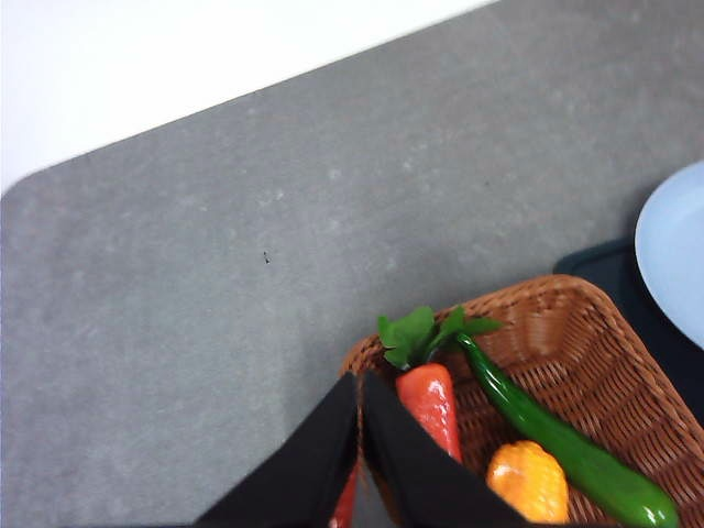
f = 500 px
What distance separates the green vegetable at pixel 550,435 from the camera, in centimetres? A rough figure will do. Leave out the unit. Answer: 33
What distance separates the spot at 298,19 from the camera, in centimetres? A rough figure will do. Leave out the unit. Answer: 64
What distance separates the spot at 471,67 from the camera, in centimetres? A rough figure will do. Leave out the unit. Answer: 62
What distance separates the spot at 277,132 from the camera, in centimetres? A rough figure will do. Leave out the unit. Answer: 64
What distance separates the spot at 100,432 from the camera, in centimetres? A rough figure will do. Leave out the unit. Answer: 45
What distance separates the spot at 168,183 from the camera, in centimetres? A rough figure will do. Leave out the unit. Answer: 63
